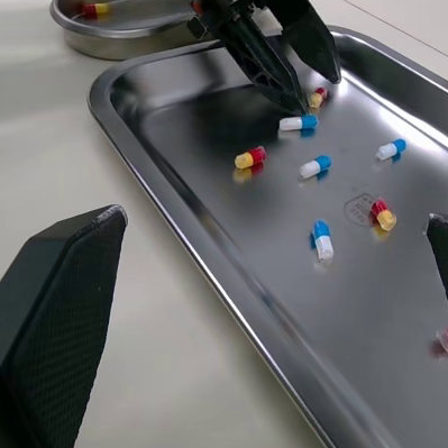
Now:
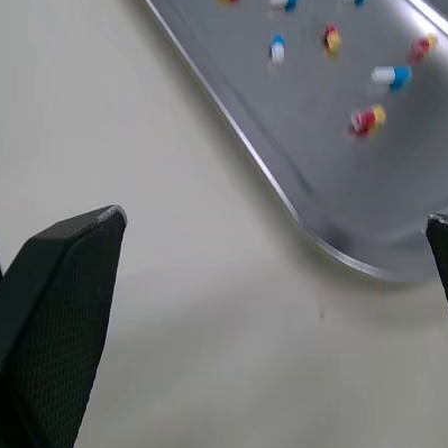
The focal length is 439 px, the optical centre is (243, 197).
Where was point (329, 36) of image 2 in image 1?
[380, 215]
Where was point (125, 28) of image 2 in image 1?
[132, 233]
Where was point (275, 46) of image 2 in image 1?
[319, 237]
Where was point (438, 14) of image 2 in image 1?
out of view
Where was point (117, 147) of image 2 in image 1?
[134, 433]
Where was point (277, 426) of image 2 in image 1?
out of view
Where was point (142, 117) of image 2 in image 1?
[164, 372]
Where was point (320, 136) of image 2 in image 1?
[405, 370]
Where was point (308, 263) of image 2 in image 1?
out of view
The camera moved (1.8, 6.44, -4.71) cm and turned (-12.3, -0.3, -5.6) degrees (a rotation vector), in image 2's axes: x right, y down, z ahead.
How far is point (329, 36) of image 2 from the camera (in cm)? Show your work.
Same point in image 1: (380, 215)
Lens distortion: small
Corrected for the turn = (380, 215) rotated by (12.3, 0.3, 5.6) degrees = (386, 134)
Disparity in y = 134 - 36 = 98 px
Pixels from centre = 134 - 197 = -63 px
Depth = (focal length × move down - pixels from centre × move ahead) / disparity = (439 × 6.44 - (-63) × (-4.71)) / 98 = (2827.16 - 296.73) / 98 = 2530.43 / 98 = 25.8 cm
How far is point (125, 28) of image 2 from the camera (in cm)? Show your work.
Same point in image 1: (132, 233)
Lens distortion: small
Corrected for the turn = (132, 233) rotated by (12.3, 0.3, 5.6) degrees = (135, 127)
Disparity in y = 127 - 28 = 99 px
Pixels from centre = 127 - 197 = -70 px
Depth = (focal length × move down - pixels from centre × move ahead) / disparity = (439 × 6.44 - (-70) × (-4.71)) / 99 = (2827.16 - 329.7) / 99 = 2497.46 / 99 = 25.2 cm
